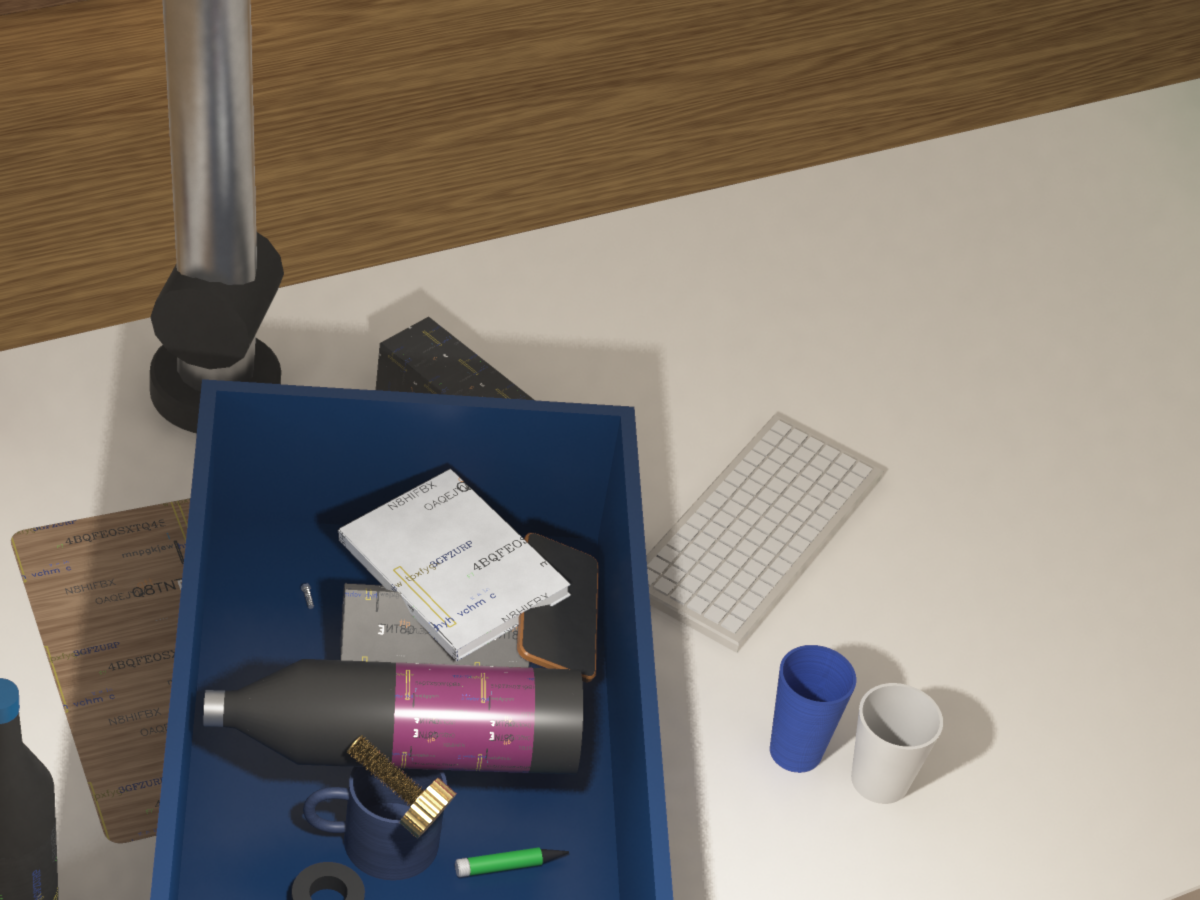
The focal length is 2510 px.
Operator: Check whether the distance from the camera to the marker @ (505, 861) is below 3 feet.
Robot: no
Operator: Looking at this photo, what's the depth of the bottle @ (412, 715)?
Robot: Somewhere near 7 feet.
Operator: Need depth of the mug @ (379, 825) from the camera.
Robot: Depth: 7 feet.
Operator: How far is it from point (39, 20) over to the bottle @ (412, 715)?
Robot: approx 8 feet
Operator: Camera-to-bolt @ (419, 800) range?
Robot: That's 7 feet.
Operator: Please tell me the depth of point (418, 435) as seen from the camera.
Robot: About 8 feet.
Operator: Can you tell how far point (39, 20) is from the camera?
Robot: Roughly 14 feet from the viewpoint.
